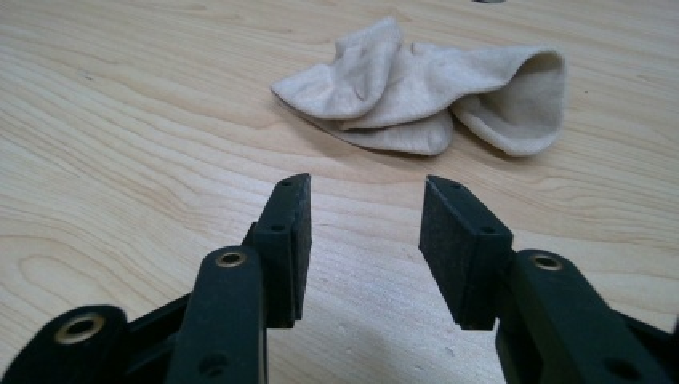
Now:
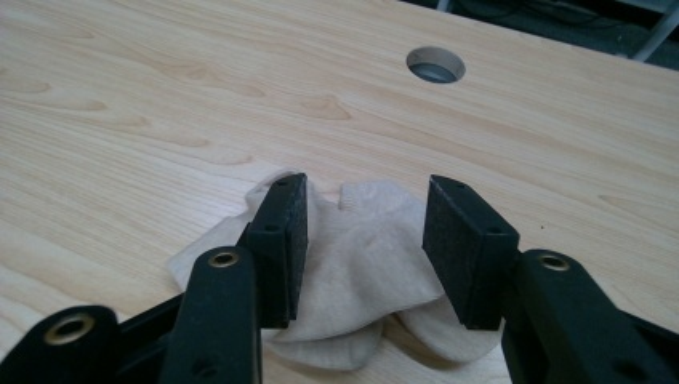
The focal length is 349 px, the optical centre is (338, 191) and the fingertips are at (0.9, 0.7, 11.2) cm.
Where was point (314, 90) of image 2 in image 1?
[377, 3]
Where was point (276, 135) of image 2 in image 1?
[348, 28]
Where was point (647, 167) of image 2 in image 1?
out of view
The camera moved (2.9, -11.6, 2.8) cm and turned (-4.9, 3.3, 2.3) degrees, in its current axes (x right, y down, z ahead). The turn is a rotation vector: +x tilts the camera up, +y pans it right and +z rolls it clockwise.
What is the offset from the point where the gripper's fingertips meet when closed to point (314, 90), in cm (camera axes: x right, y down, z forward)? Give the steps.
In image 1: (377, 3)
Lens distortion: small
Corrected for the turn = (377, 3) rotated by (4.9, -3.3, -2.3) degrees = (350, -38)
Shift in y = -38 - 90 = -128 px
Pixels from centre = -38 - 191 = -229 px
Depth = (focal length * move down - pixels from centre * move ahead) / shift = (349 * (-11.6) - (-229) * 2.8) / (-128) = (-4048.4 - (-641.2)) / (-128) = -3407.2 / (-128) = 26.6 cm
Right of the camera = (x - centre x) * depth / focal length = (314 - 338) * 26.6 / 349 = -1.8 cm
Down from the camera = (y - centre y) * depth / focal length = (90 - 191) * 26.6 / 349 = -7.7 cm
Offset = (right, down, depth) - fingertips = (-1.8, -7.7, 26.6) - (0.9, 0.7, 11.2) = (-2.7, -8.4, 15.4) cm
Between the fingers? no
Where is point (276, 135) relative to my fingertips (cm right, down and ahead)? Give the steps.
In image 1: (348, 28)
Lens distortion: small
Corrected for the turn = (348, 28) rotated by (4.9, -3.3, -2.3) degrees = (320, -10)
Shift in y = -10 - 135 = -145 px
Pixels from centre = -10 - 191 = -201 px
Depth = (focal length * move down - pixels from centre * move ahead) / shift = (349 * (-11.6) - (-201) * 2.8) / (-145) = (-4048.4 - (-562.8)) / (-145) = -3485.6 / (-145) = 24.0 cm
Right of the camera = (x - centre x) * depth / focal length = (276 - 338) * 24.0 / 349 = -4.3 cm
Down from the camera = (y - centre y) * depth / focal length = (135 - 191) * 24.0 / 349 = -3.9 cm
Offset = (right, down, depth) - fingertips = (-4.3, -3.9, 24.0) - (0.9, 0.7, 11.2) = (-5.2, -4.6, 12.8) cm
Between the fingers? no
